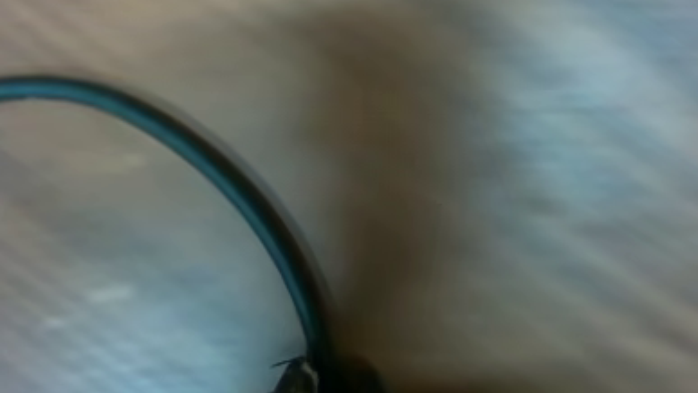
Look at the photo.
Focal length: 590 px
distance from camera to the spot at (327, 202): 94 mm
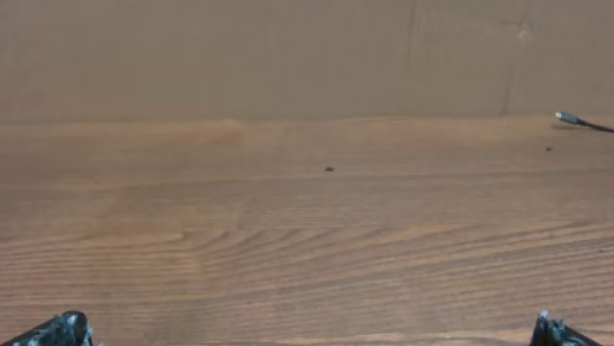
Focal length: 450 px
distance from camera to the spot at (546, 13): 562 mm
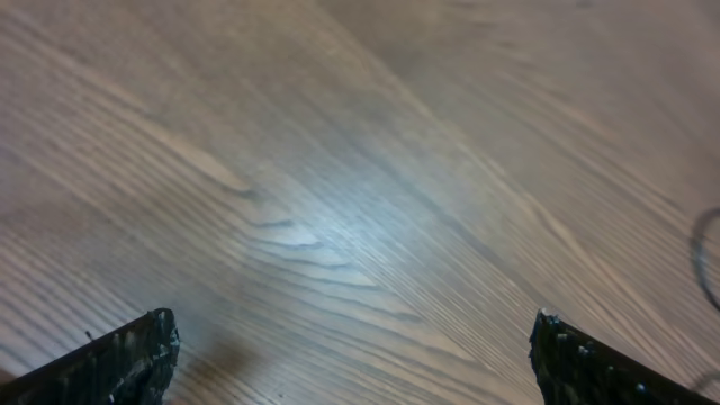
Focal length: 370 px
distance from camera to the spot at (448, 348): 328 mm
